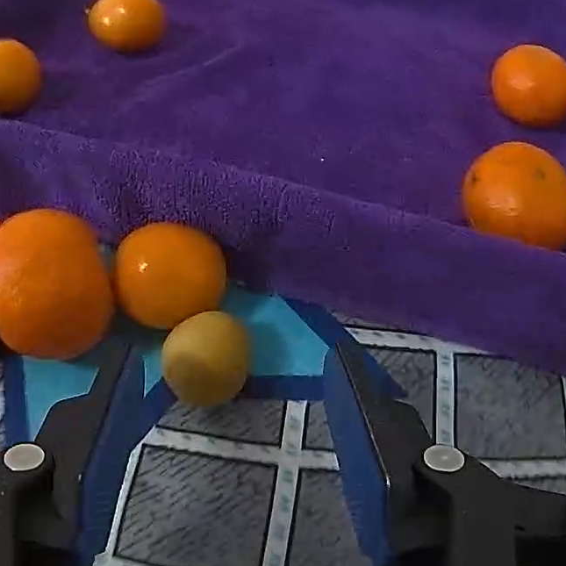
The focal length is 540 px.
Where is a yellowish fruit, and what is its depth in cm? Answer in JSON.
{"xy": [205, 358], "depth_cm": 13.3}
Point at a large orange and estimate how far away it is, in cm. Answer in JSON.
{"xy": [45, 279], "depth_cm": 13.2}
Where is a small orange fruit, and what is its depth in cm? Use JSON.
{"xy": [518, 192], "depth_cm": 15.0}
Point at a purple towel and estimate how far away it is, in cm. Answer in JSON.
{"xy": [312, 109], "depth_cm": 21.8}
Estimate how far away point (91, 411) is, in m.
0.08
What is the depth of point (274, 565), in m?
0.11
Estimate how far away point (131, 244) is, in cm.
14.8
